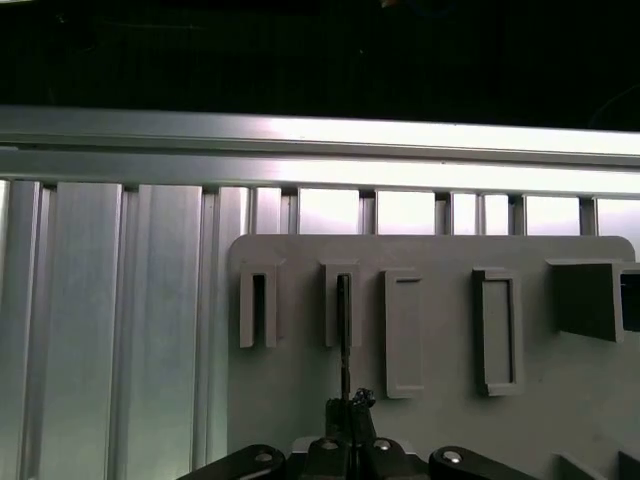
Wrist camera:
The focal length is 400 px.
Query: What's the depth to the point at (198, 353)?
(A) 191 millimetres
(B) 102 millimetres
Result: A
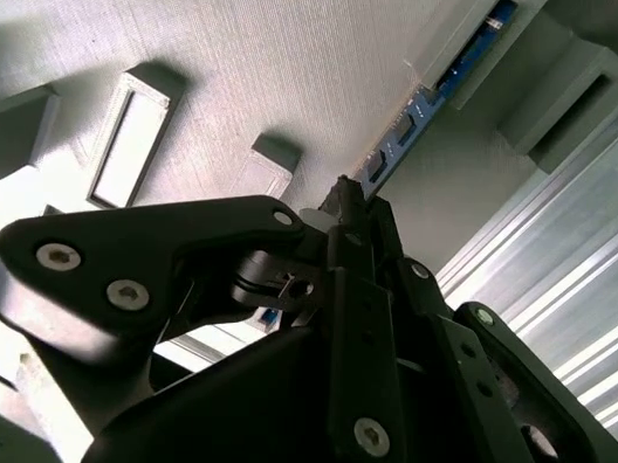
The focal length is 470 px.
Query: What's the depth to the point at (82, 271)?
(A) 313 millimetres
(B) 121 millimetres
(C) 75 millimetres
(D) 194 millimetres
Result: C
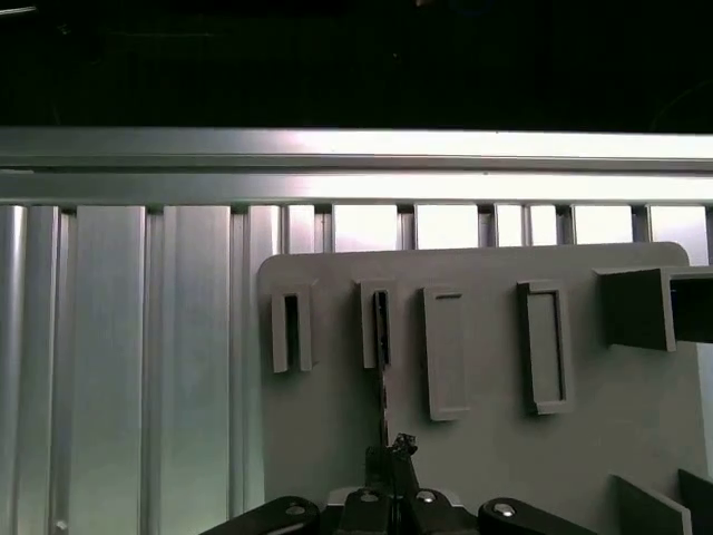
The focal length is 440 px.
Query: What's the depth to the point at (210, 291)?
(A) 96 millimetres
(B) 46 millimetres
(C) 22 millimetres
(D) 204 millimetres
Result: D
